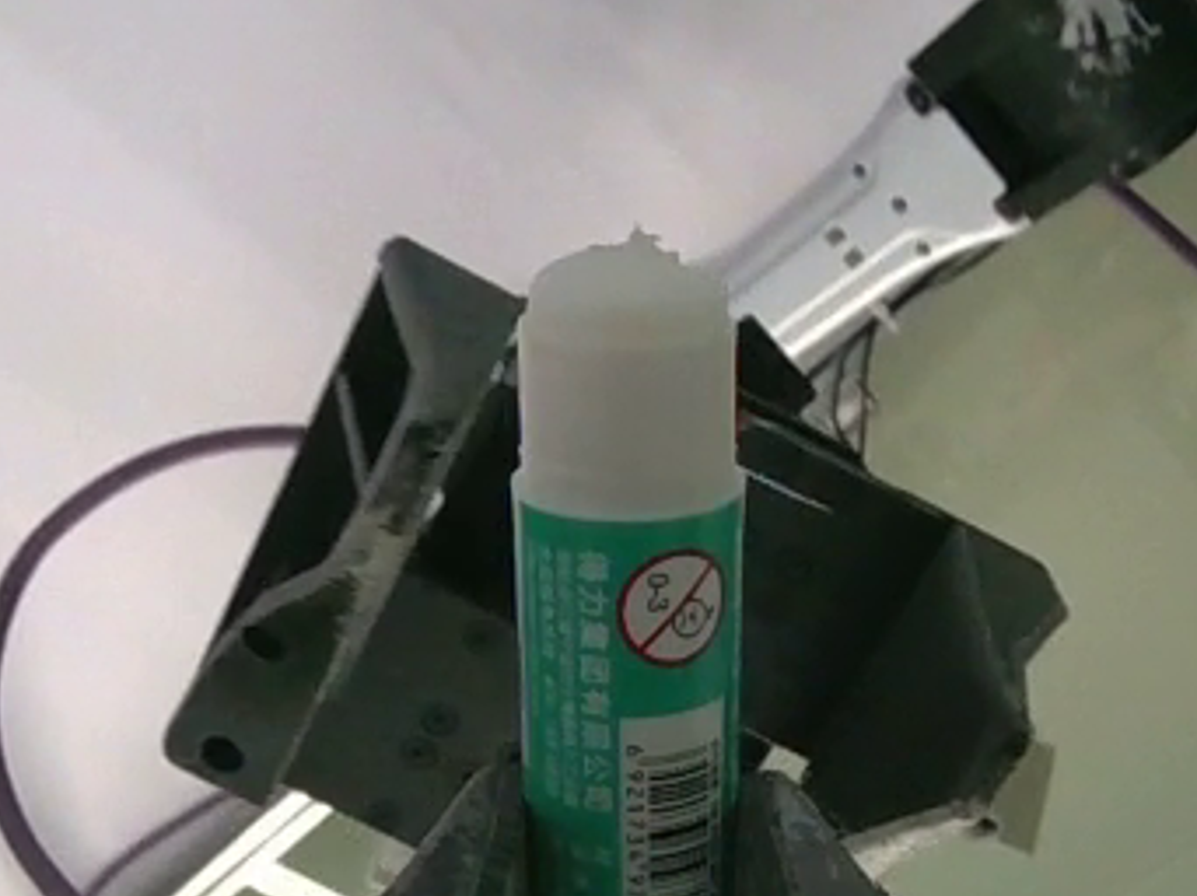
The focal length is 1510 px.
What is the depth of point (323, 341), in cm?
80.3
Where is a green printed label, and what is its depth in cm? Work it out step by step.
Position in the image: (624, 582)
Edges: (526, 757), (733, 757)
Apparent span = 733 - 526 = 207 px
Real span ≈ 1.7 cm
Distance from the camera = focal length · real span / apparent span = 1510 · 1.7 / 207 = 12.4 cm
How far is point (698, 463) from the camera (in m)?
0.117
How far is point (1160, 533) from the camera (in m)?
1.384
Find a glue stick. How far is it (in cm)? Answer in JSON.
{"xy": [624, 330], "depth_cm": 11.2}
